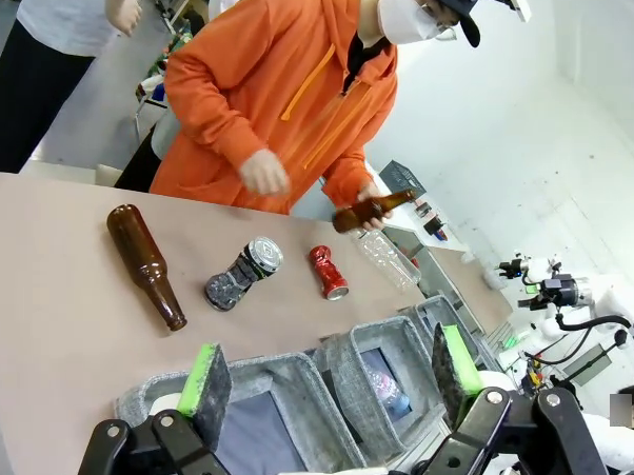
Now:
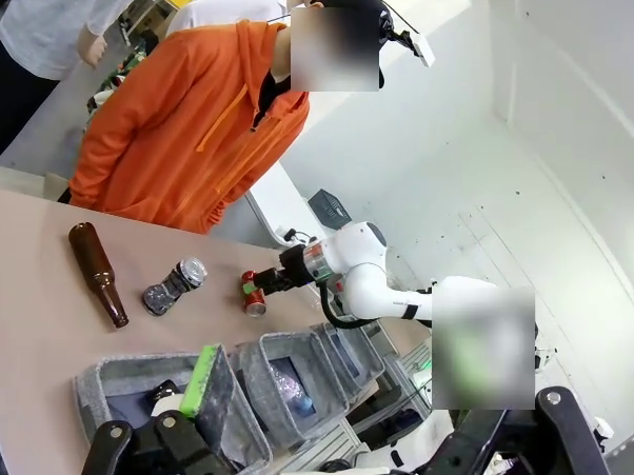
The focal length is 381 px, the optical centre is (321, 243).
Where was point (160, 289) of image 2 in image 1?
[226, 278]
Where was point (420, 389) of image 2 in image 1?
[507, 369]
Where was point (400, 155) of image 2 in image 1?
[469, 121]
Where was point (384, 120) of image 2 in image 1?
[451, 84]
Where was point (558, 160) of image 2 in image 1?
[630, 119]
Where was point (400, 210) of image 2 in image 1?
[473, 179]
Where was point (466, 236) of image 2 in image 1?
[542, 204]
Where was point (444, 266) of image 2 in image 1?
[522, 237]
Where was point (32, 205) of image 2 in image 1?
[61, 191]
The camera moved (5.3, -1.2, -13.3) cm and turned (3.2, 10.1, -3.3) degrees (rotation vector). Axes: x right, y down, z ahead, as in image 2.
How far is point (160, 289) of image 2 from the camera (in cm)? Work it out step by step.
Match in image 1: (226, 278)
Lens distortion: too large to triangulate
Depth by eye ≈ 65.2 cm
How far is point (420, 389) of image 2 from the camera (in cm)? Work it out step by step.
Match in image 1: (507, 369)
Lens distortion: too large to triangulate
Depth by eye ≈ 199.8 cm
